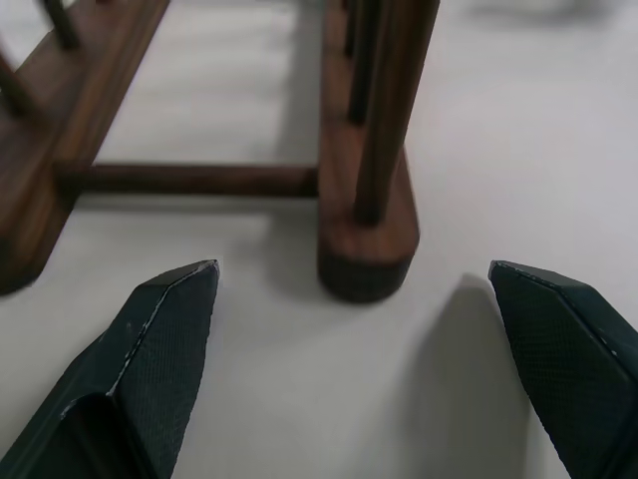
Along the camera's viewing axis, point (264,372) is 88 millimeters out.
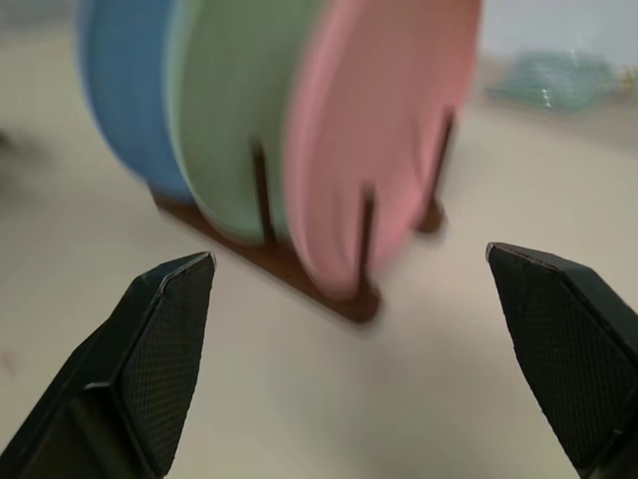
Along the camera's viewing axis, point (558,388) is 73 millimeters out.
